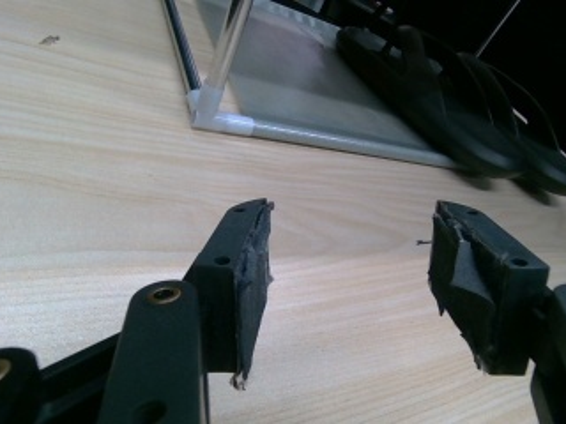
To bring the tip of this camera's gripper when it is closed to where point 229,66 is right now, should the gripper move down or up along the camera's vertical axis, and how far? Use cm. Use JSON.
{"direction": "up", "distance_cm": 8.5}

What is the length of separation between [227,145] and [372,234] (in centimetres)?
9.9

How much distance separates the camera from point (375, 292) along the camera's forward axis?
188 mm

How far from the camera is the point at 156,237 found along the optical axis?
6.42 inches

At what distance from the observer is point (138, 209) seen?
0.170 m

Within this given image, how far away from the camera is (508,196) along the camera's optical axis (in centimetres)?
34.7

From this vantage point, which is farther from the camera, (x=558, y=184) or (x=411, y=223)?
(x=558, y=184)

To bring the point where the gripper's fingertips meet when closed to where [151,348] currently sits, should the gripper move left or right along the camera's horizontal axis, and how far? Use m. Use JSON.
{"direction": "left", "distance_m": 0.039}

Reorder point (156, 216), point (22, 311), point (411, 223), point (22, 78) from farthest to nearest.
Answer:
point (411, 223)
point (22, 78)
point (156, 216)
point (22, 311)

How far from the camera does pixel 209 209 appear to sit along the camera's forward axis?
0.186 m

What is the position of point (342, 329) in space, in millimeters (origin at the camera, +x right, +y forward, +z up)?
(26, 164, -51)

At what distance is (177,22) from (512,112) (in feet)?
1.070

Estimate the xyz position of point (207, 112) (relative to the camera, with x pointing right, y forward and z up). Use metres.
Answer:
(-0.042, 0.221, 0.056)

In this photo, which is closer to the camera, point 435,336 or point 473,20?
point 435,336

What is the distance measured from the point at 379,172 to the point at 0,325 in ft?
0.754

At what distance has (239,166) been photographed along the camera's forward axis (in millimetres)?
218

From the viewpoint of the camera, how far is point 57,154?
0.175 metres

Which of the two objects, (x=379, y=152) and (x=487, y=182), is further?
(x=487, y=182)

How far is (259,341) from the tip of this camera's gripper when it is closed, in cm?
6.1

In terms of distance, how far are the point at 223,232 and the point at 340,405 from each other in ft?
0.298

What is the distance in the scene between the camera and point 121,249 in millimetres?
152

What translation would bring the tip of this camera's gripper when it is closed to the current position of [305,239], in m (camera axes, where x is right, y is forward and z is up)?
(-0.008, 0.085, -0.006)

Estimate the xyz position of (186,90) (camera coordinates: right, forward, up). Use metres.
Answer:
(-0.060, 0.247, 0.076)

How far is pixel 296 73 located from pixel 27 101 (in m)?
0.207

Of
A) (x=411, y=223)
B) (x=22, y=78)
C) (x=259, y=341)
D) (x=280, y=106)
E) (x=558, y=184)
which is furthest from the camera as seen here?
(x=558, y=184)

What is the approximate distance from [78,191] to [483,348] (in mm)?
158

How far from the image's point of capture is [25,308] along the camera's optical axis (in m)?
0.126
